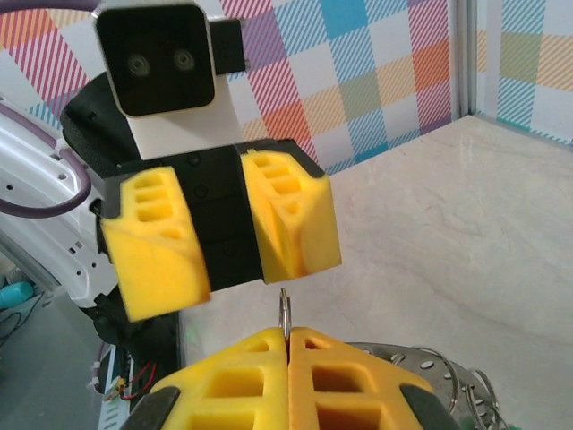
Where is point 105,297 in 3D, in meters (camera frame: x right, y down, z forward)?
(-0.213, 0.098, 0.421)

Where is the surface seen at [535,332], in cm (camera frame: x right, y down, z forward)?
(27.8, 12.8, 38.2)

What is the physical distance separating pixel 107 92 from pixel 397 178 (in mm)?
579

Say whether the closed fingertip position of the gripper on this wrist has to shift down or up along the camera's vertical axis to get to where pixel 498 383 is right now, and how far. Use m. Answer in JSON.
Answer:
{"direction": "down", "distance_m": 0.136}

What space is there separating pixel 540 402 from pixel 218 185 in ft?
1.231

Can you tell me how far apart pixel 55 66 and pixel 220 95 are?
0.584 metres

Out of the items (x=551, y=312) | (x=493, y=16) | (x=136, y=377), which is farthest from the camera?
(x=493, y=16)

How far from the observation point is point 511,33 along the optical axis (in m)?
0.651

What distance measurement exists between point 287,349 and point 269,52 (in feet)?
2.216

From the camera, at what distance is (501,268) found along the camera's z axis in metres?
0.457

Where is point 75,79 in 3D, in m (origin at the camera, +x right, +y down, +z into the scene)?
(-0.354, -0.235, 0.598)

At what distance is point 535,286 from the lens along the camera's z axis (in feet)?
1.391

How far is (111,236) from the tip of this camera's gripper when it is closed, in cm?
5.8

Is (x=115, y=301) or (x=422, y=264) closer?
(x=115, y=301)

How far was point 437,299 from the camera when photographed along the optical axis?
45.2 centimetres

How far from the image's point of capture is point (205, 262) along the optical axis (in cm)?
16.5

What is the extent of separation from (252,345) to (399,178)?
652 mm

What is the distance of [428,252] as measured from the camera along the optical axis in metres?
0.518

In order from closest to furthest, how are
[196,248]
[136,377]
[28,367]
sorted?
[196,248] < [136,377] < [28,367]

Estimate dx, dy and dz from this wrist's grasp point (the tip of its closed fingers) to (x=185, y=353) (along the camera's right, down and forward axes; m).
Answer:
(-0.142, 0.164, 0.417)

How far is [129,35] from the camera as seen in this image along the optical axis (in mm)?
132

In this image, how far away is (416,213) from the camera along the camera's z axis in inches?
23.23

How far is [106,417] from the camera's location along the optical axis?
0.465 m

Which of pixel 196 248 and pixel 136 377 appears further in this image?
pixel 136 377

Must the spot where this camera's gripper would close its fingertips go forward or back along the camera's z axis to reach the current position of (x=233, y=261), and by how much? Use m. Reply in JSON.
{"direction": "forward", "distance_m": 0.077}

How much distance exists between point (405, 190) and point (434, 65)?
33.2cm

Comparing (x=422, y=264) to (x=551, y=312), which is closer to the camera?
(x=551, y=312)
